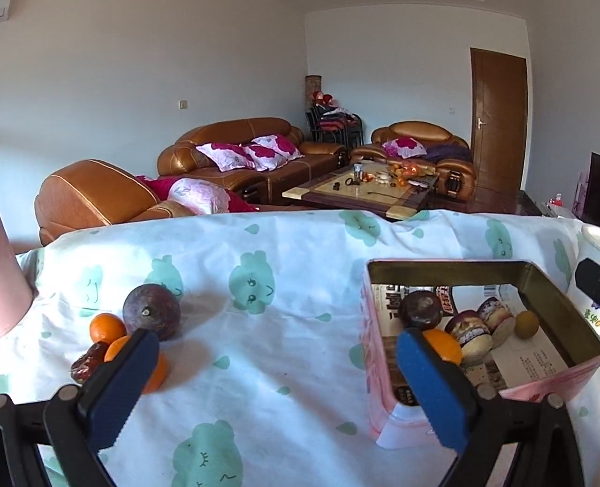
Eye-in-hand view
Please report the distance between the lens and the point at <151, 295>. Report lengths in centimeters. Leave out the unit. 20.6
Please report the distance between the lens and the point at <136, 52>. Report lengths in centimeters. Leave out the unit. 182.3
Please report the distance between the lens and the point at <143, 137>. Report lengths in centimeters. Leave out the unit. 216.6
Please report the distance between the lens and the point at <80, 347>. Report lengths in centimeters. Leave out the unit. 19.7
Please report the distance between the lens and the point at <311, 318>. Report lengths in centimeters. Leave out the unit. 25.3
